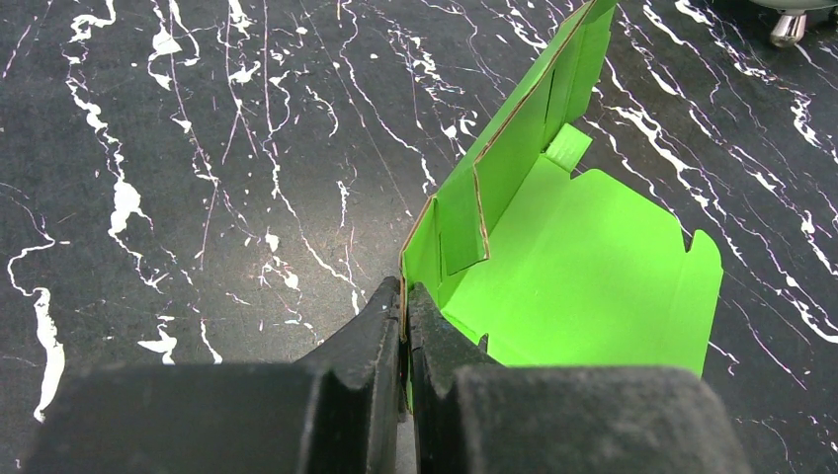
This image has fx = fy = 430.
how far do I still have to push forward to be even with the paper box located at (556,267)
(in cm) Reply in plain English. The axial distance from the jaws to the paper box is 5.2 cm.
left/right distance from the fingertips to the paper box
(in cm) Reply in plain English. Compared with the fingertips, the paper box sits off to the side by 7.9 cm right.
